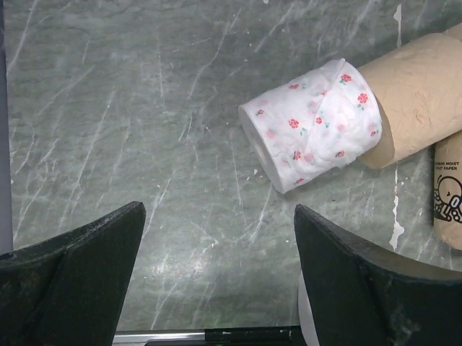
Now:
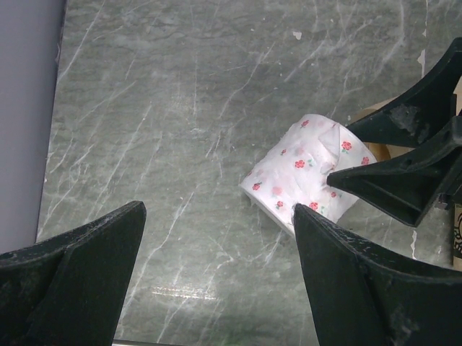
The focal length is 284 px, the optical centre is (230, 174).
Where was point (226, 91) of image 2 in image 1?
[193, 68]
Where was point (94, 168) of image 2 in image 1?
[63, 163]
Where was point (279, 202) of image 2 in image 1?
moved
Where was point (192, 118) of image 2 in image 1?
[160, 101]
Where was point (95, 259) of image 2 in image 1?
on the gripper
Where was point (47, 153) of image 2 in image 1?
[9, 153]
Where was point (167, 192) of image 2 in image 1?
[143, 182]
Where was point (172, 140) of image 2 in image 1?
[142, 127]
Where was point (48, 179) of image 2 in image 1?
[15, 180]
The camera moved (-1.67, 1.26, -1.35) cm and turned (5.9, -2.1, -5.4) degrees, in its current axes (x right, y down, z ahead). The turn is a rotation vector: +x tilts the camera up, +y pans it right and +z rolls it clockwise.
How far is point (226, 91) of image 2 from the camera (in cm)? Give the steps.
Match in image 1: (193, 68)
Lens distortion: small
With the camera's turn undone = (193, 68) rotated by (-5.9, 2.1, 5.4) degrees = (213, 98)
Shift in x = 213 - 226 = -13 px
Pixels from centre = 213 - 230 = -17 px
Depth = (focal length * move right - pixels from centre * move ahead) / shift = (284 * (-1.67) - (-17) * (-1.35)) / (-13) = (-474.28 - 22.95) / (-13) = -497.23 / (-13) = 38.2 cm
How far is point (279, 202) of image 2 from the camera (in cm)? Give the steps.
Match in image 1: it moved, so can't triangulate
Depth ~ 27.4 cm
